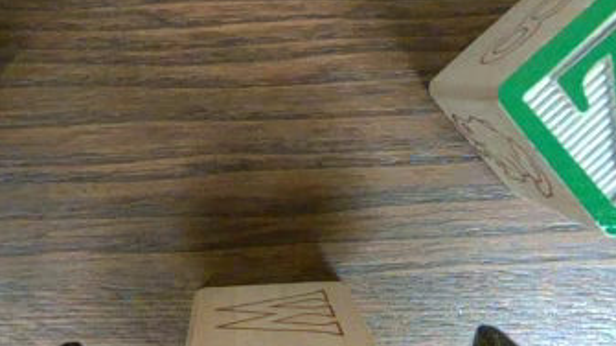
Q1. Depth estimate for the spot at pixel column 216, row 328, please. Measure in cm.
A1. about 9.9 cm

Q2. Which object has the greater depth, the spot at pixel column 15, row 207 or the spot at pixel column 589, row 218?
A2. the spot at pixel column 15, row 207

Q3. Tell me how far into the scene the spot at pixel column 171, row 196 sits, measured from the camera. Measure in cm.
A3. about 11.6 cm

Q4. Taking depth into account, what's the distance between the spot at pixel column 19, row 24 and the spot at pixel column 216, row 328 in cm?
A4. about 6.7 cm

